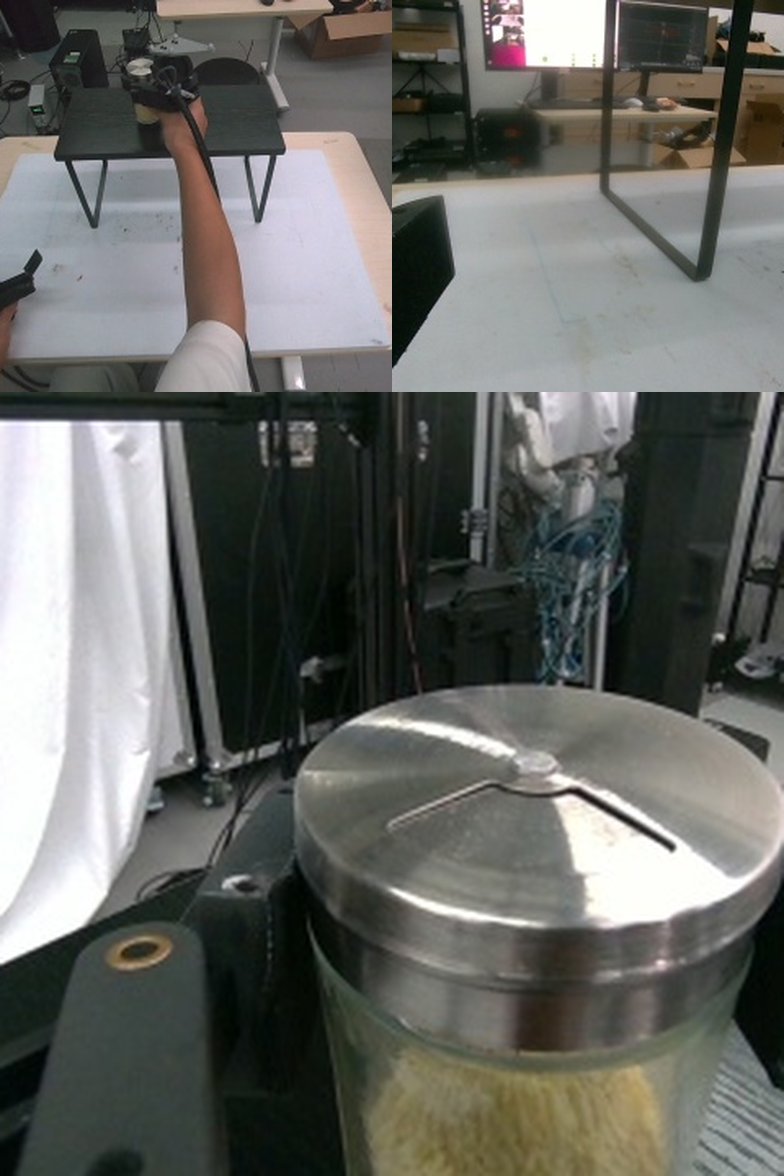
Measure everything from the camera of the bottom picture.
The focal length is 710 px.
Q1. What's the depth to the point at (687,1004)?
A1. 0.07 meters

Q2. Checking: how far is the point at (716,975) from my camera right now?
A2. 0.07 meters

Q3. What's the depth of the point at (262,494) in this frame?
A3. 1.78 meters

